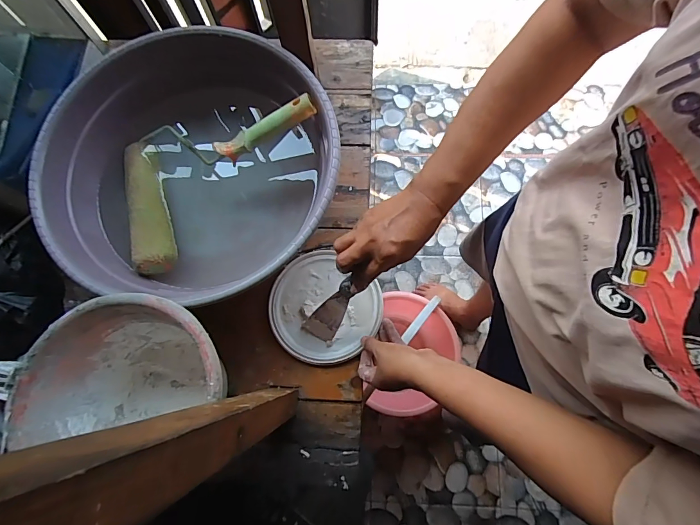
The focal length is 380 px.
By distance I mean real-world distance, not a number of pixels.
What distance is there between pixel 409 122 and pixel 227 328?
4.199 feet

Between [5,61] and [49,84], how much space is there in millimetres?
129

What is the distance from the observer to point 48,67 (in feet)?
2.45

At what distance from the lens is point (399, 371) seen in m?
0.48

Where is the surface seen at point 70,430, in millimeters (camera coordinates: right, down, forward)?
(-370, 223, 499)

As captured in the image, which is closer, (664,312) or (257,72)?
(664,312)

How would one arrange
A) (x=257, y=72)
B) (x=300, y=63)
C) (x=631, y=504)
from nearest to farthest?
(x=631, y=504) < (x=300, y=63) < (x=257, y=72)

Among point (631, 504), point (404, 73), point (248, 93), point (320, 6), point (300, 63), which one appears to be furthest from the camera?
point (404, 73)

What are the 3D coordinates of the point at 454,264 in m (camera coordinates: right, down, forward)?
(0.379, 0.006, 1.369)

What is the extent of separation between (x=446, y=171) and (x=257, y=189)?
0.35m

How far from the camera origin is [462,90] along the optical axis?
1.66 m

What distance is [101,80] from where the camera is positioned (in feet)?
1.89

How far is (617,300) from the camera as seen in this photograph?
10.24 inches

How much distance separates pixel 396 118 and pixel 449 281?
0.74 meters

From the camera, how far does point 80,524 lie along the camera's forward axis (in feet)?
0.44

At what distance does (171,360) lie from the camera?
59.8 cm

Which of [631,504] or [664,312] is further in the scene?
[631,504]

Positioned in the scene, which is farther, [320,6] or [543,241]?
[320,6]

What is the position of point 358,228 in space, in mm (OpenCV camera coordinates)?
(10, -41, 462)

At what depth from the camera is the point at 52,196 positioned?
1.756 ft

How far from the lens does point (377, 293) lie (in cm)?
60.4

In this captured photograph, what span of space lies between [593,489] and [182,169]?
0.67m

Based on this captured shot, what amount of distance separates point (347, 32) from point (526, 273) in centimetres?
142.7
